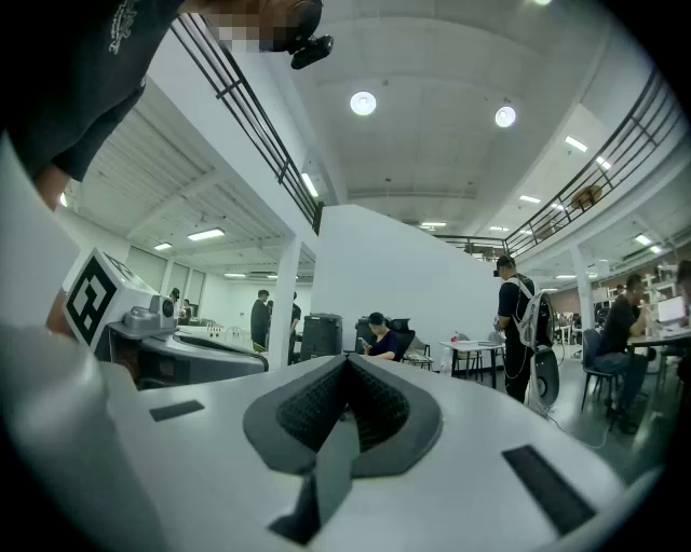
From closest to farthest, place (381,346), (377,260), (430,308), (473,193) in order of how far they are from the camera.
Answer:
(381,346)
(430,308)
(377,260)
(473,193)

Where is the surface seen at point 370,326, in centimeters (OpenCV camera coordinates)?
(25.9, 53.9, 169.1)

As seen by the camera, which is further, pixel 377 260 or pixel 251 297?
pixel 251 297

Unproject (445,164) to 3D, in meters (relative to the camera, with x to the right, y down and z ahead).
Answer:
(3.294, -3.728, 4.337)

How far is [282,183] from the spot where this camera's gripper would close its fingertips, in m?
2.933

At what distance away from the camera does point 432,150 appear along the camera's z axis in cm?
396.6

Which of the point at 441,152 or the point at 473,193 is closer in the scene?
the point at 441,152

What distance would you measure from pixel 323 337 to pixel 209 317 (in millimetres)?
5806

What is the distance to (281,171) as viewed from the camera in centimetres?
231.7

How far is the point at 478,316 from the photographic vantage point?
2.624m

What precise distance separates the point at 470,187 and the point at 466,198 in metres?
0.615

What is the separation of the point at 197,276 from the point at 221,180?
18.618ft

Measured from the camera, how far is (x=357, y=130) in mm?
3783

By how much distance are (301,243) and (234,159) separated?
6.002ft

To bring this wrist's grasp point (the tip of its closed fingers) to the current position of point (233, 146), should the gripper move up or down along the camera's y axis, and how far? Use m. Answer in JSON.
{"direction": "up", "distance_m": 1.399}

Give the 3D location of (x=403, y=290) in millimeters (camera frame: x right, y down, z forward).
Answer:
(1067, 279, 2976)

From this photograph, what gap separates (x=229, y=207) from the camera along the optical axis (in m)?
2.226

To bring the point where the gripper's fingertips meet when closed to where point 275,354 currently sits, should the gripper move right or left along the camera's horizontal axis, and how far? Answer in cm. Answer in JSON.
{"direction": "left", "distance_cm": 103.6}

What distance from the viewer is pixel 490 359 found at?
7.563 feet

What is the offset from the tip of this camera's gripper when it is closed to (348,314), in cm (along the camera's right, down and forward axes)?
(3.7, 67.6, 292.9)

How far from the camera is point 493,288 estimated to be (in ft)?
8.960

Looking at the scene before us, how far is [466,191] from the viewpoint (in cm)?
515.1

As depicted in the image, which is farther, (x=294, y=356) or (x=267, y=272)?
(x=267, y=272)

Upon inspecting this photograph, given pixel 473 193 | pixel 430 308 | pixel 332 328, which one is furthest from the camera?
pixel 473 193

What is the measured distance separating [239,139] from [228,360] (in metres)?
2.218

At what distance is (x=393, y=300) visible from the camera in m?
2.958

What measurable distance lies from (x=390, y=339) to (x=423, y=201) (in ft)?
21.555
